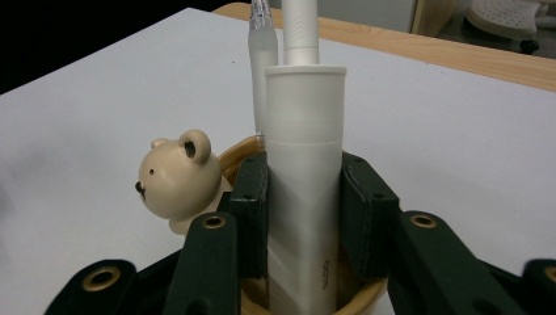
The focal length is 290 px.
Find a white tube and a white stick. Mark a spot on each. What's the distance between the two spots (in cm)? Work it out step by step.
White tube: at (304, 171), depth ≈ 8.5 cm
White stick: at (300, 30), depth ≈ 8.5 cm
Difference across the image ≈ 4.2 cm
Depth difference = 8.5 − 8.5 = 0.0 cm
Straight-line distance = √(difference across the image² + depth difference²) = √(4.2² + 0.0²) = 4.2 cm
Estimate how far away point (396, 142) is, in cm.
21.5
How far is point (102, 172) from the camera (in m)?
0.237
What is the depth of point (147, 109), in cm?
29.2
